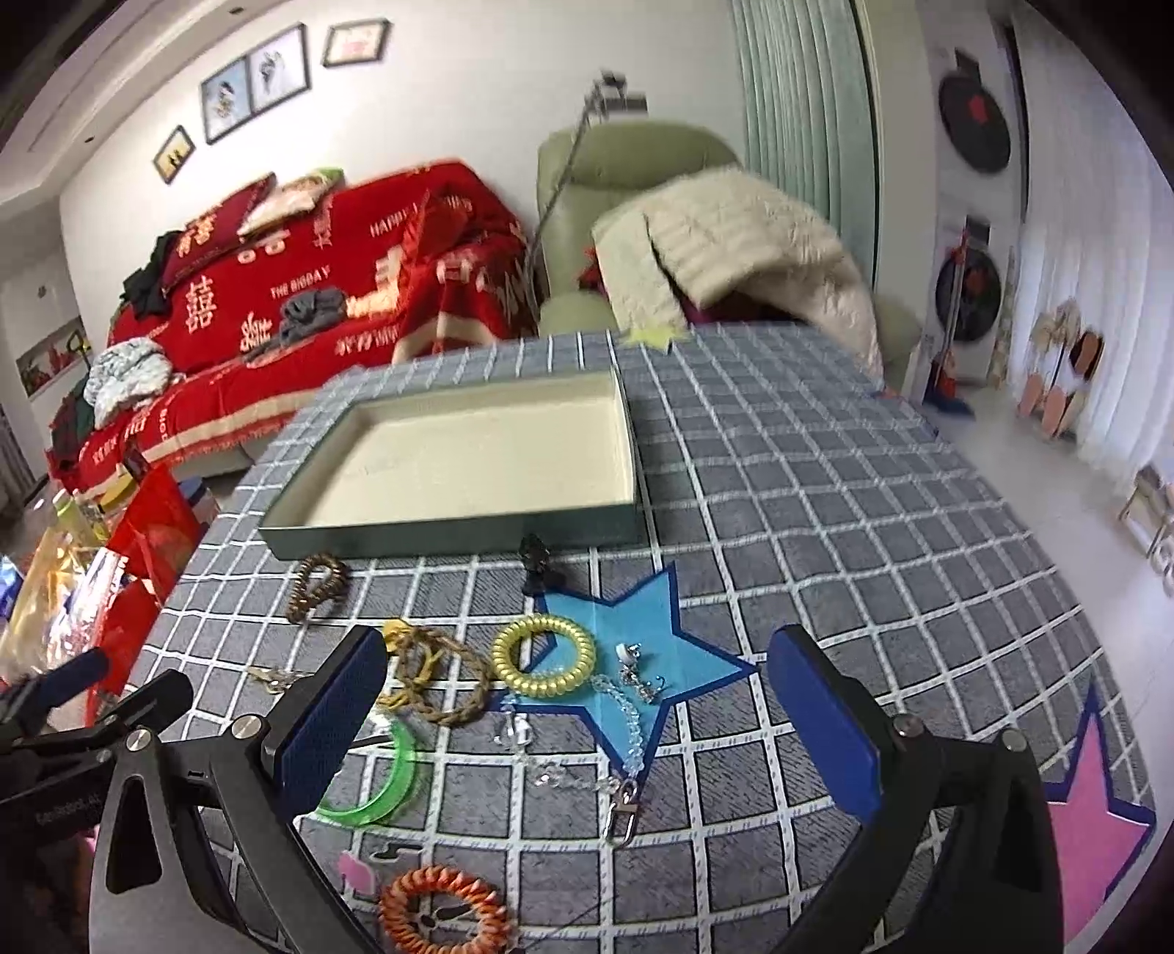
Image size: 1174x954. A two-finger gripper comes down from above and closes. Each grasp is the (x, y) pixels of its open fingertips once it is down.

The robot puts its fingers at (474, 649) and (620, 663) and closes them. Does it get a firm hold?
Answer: No

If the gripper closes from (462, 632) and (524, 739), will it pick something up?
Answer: No

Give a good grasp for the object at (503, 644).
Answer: [[519, 727], [572, 599]]

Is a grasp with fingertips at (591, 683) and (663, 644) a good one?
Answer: No

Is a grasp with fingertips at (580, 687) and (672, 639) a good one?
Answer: No

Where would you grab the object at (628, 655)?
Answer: [[616, 622], [641, 710]]

